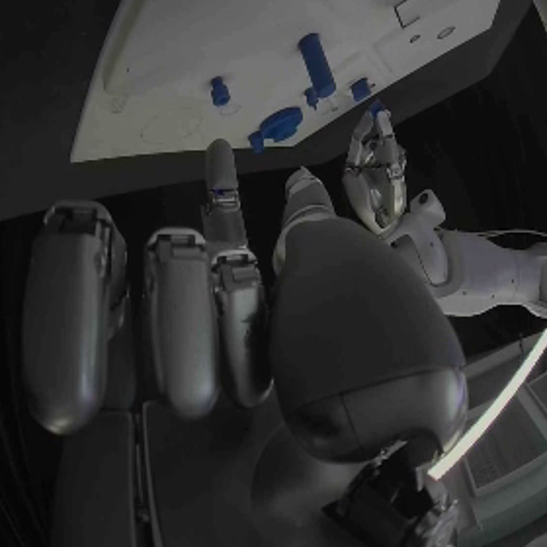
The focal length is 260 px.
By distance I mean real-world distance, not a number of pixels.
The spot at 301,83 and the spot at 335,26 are 87 mm apart.
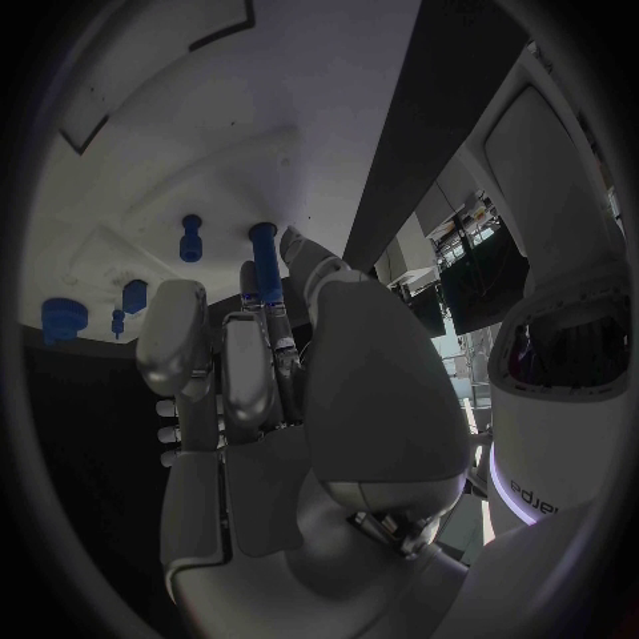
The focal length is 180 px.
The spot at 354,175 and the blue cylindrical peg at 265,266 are 82 mm apart.
